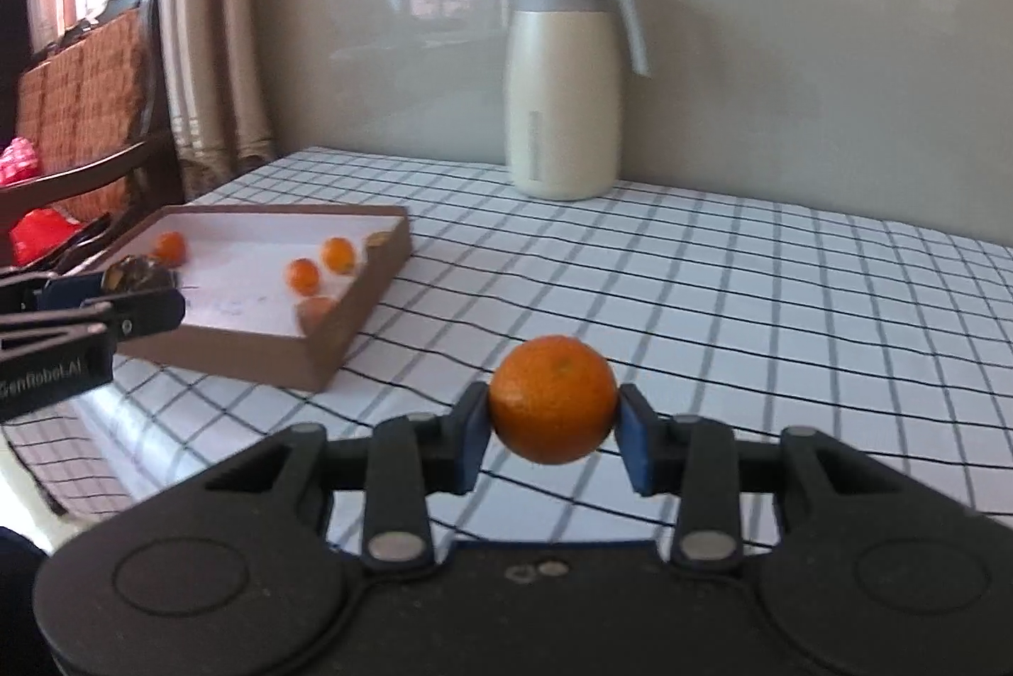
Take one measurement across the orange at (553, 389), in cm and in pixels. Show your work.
Real span ≈ 3.3 cm
Edge pixels: (553, 335), (553, 464)
Apparent span = 464 − 335 = 129 px
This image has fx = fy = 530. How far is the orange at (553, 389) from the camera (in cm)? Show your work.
Distance = focal length × real span / apparent span = 530 × 3.3 / 129 = 13.6 cm
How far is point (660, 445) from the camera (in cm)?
9.7
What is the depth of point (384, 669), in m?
0.037
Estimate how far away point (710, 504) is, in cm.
6.7
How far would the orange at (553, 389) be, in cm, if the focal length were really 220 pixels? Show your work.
Distance = focal length × real span / apparent span = 220 × 3.3 / 129 = 5.6 cm
